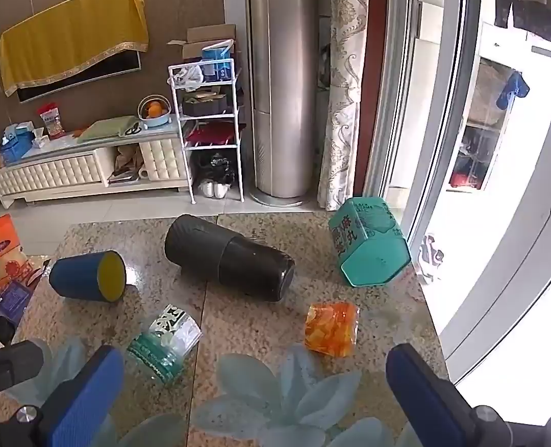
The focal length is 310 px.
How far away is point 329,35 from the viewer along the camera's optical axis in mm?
1437

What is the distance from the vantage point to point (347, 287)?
441 mm

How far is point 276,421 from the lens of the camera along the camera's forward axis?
29.4 centimetres

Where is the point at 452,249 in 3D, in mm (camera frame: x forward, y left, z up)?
(1440, -920, -113)

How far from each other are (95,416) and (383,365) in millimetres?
352

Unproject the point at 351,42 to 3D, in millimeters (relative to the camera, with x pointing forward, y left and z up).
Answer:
(1167, -335, 789)

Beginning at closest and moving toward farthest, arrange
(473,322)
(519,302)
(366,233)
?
(366,233), (519,302), (473,322)

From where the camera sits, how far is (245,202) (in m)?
1.855

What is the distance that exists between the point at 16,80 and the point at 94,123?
0.774 meters

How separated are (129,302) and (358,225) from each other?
34.3cm

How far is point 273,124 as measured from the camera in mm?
1566

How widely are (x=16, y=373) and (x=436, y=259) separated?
140.5 cm

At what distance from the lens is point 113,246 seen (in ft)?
1.668

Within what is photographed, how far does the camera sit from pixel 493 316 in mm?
602

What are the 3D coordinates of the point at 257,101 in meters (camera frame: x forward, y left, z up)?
(1.542, 0.084, 0.635)

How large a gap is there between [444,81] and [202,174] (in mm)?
1448

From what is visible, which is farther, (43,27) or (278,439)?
(43,27)

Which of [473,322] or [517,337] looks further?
[473,322]

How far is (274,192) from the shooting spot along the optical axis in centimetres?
181.7

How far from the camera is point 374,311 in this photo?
0.408m

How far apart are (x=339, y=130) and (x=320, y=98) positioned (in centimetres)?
25.9

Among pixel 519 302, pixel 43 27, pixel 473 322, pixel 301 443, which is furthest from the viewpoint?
pixel 43 27

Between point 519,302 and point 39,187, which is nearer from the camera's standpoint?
point 519,302
